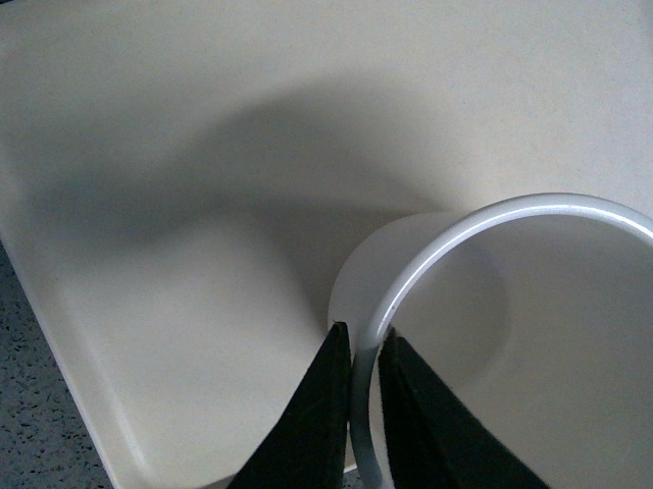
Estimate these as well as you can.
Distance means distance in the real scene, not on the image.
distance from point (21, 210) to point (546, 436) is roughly 0.210 m
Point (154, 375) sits 0.167 m from the camera.
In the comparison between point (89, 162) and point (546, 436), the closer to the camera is point (546, 436).
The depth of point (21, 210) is 0.161 m.
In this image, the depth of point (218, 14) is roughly 0.165 m.
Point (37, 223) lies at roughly 0.162 m from the camera.
